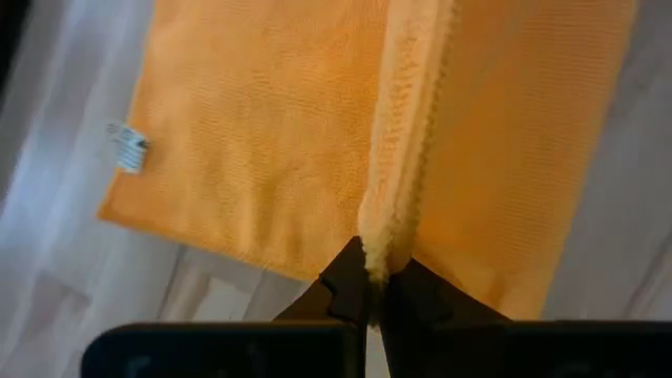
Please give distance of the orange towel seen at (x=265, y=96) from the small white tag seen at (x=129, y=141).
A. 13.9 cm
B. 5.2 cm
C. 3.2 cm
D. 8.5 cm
D.
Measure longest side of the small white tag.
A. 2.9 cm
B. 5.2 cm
A.
